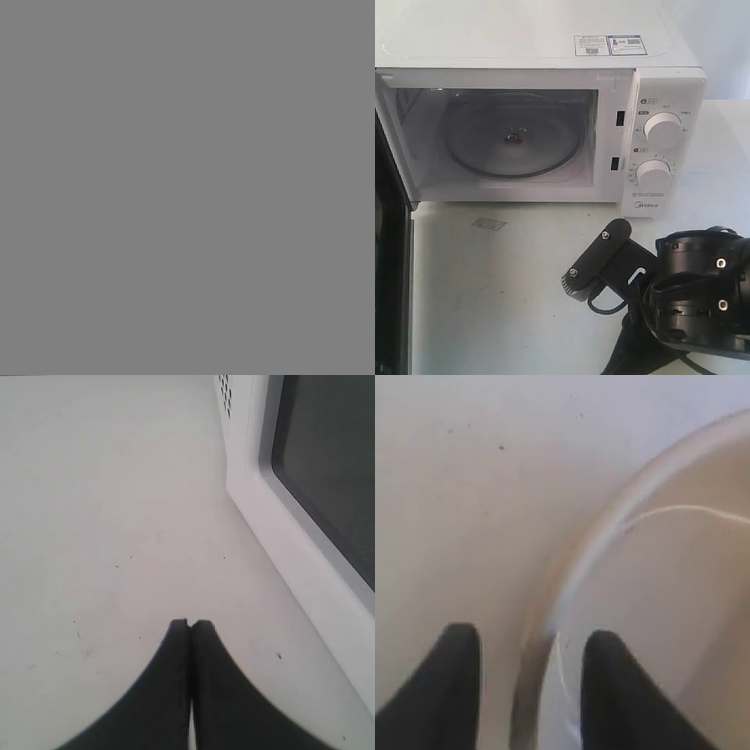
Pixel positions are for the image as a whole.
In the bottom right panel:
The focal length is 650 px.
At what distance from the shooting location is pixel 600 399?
17.9 centimetres

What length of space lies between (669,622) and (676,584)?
0.011 m

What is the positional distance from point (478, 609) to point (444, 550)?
0.019 m

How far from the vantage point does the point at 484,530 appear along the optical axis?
6.75 inches

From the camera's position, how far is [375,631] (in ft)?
0.540

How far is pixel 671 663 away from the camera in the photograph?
18.8 cm

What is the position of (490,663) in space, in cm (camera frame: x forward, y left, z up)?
(17.7, 1.9, -2.7)

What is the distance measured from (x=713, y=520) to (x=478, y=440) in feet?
0.221

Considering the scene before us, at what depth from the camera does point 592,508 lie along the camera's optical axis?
18.3 centimetres

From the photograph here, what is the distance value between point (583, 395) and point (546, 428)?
14 millimetres

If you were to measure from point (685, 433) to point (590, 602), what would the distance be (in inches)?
2.28

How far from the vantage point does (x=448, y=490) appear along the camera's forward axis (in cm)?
16.6

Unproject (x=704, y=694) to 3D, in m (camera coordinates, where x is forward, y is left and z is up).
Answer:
(0.189, -0.040, -0.037)

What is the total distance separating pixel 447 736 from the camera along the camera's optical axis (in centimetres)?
8.9

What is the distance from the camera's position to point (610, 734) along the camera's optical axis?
9.0 centimetres

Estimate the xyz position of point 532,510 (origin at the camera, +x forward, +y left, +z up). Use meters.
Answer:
(0.176, 0.008, 0.014)

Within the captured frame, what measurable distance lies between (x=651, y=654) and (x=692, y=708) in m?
0.019

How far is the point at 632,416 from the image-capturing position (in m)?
0.184
